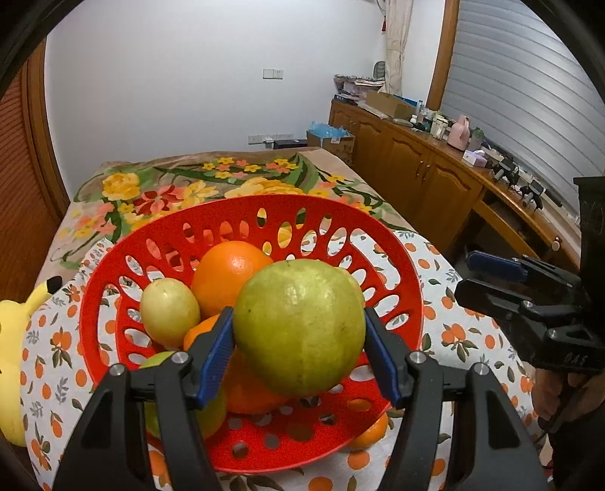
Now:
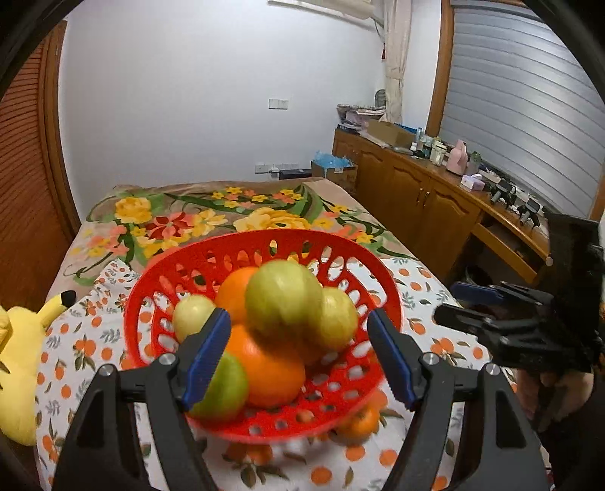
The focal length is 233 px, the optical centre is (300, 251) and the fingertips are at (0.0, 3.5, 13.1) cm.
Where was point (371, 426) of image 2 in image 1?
[379, 431]
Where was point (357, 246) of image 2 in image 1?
[363, 215]
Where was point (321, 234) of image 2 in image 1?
[320, 200]
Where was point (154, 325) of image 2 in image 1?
[119, 315]
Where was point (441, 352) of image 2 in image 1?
[453, 340]
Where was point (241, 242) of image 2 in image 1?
[223, 211]
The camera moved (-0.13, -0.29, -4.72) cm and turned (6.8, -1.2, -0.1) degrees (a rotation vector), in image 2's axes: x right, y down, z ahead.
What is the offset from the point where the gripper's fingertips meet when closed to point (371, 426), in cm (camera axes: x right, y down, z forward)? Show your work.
Same point in image 1: (379, 431)
Lens distortion: too large to triangulate
Depth ~ 16.0 cm
Right of the camera ~ 6.5 cm
Down from the camera ~ 15.9 cm
Offset = (right, down, depth) - fingertips = (6.5, 15.9, 16.0) - (0.0, 3.5, 13.1) = (6.5, 12.4, 2.9) cm
If I closed now, would that point be between the fingertips? no
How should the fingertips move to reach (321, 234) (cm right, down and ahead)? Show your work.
Same point in image 1: (320, 200)
Lens distortion: small
With the camera's turn undone = (320, 200) rotated by (-6.8, 1.2, 0.1) degrees = (325, 228)
Parallax in y = 228 - 234 = -6 px, too small to triangulate
Depth ~ 27.7 cm
Right of the camera = (x - centre x) * depth / focal length = (321 - 300) * 27.7 / 233 = 2.5 cm
Down from the camera = (y - centre y) * depth / focal length = (234 - 251) * 27.7 / 233 = -2.0 cm
Offset = (right, down, depth) - fingertips = (2.5, -2.0, 27.7) - (0.0, 3.5, 13.1) = (2.5, -5.5, 14.6) cm
If I closed now, would that point be between the fingertips? no
